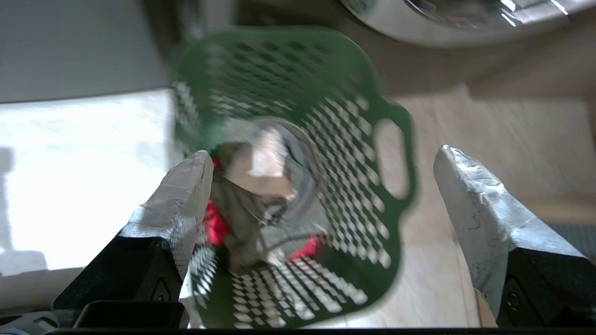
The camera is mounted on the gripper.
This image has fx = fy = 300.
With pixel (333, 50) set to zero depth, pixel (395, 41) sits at 75mm.
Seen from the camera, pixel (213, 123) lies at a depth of 602mm.
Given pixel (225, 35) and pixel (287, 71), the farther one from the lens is pixel (287, 71).
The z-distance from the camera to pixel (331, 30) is 430mm.
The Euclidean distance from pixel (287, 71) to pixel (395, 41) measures 189mm.
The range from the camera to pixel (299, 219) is 598mm.
